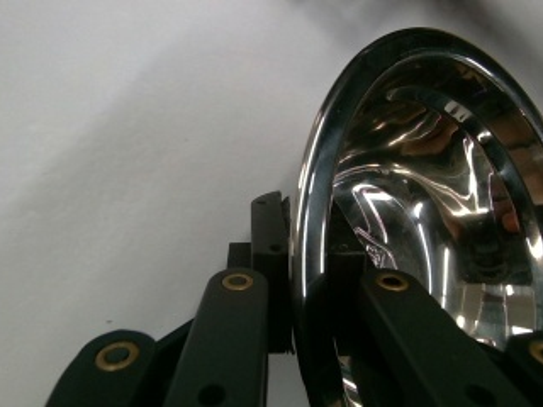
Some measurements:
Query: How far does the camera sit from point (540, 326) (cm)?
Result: Point (540, 326) sits about 14cm away.
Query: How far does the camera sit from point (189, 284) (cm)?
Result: Point (189, 284) sits about 14cm away.
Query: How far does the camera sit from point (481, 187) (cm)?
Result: Point (481, 187) sits about 16cm away.
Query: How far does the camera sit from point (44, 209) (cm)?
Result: Point (44, 209) sits about 12cm away.
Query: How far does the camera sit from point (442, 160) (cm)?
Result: Point (442, 160) sits about 16cm away.
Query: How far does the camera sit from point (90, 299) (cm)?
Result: Point (90, 299) sits about 12cm away.
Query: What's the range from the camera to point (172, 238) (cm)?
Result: About 14cm.
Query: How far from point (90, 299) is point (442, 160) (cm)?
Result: My estimate is 15cm.
